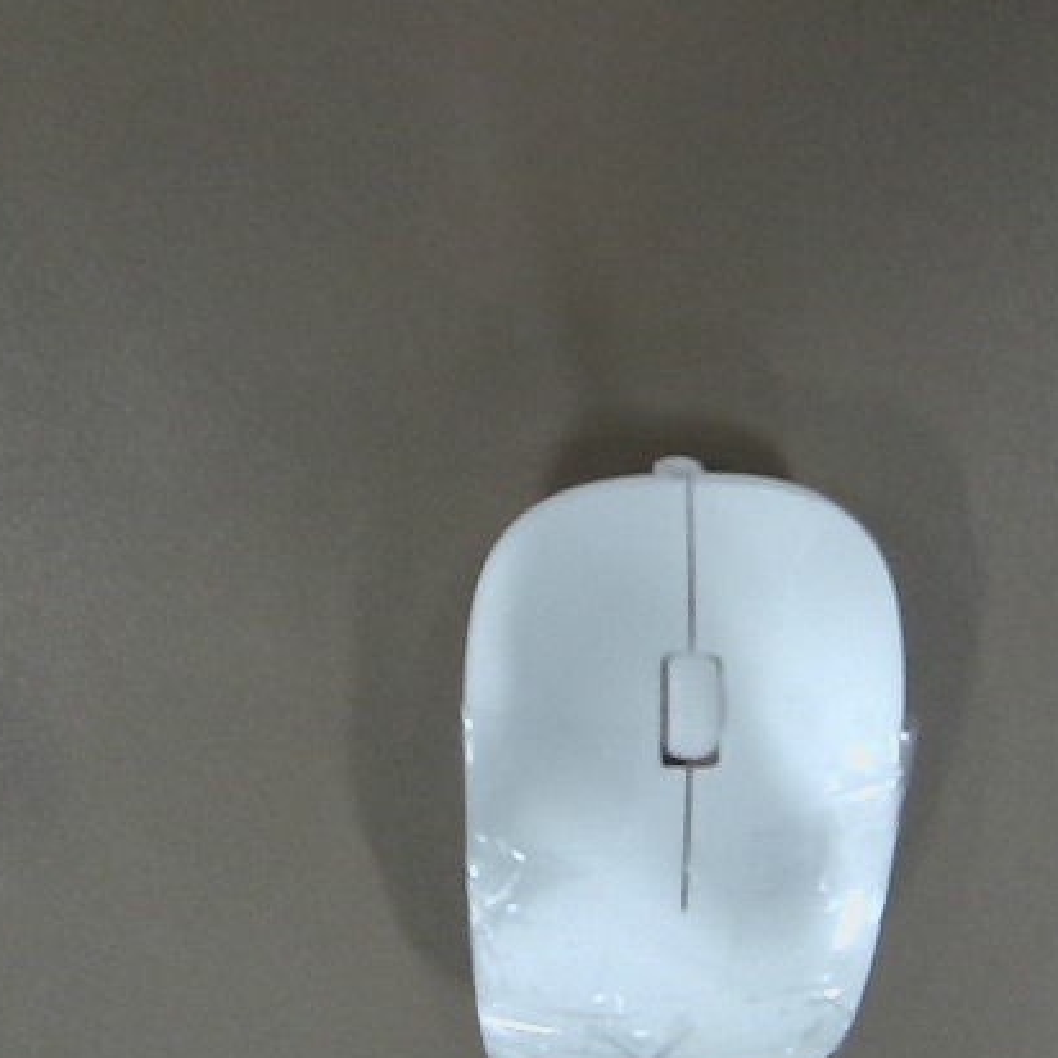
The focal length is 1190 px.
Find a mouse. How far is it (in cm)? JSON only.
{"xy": [689, 743], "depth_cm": 15.1}
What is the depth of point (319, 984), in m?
0.199
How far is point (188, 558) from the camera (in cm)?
16.0
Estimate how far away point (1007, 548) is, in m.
0.166
